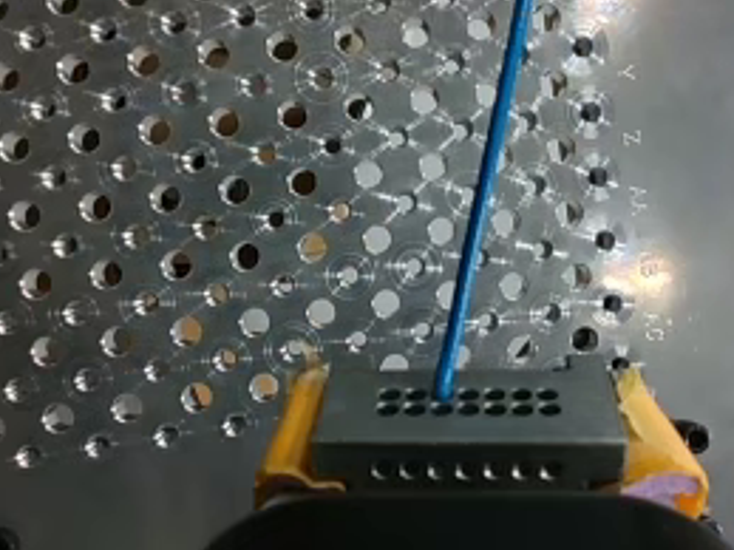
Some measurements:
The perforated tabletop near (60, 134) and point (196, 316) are 6.5 centimetres apart.
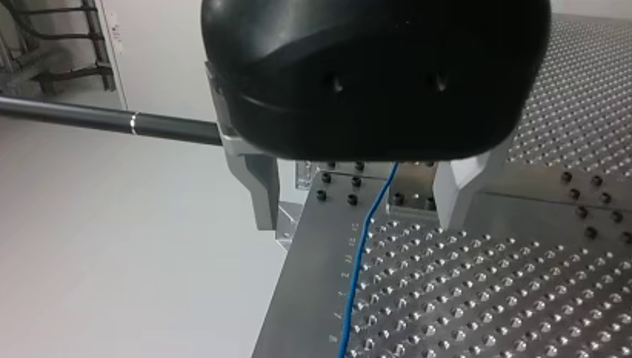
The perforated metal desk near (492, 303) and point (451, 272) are 4.0 centimetres apart.
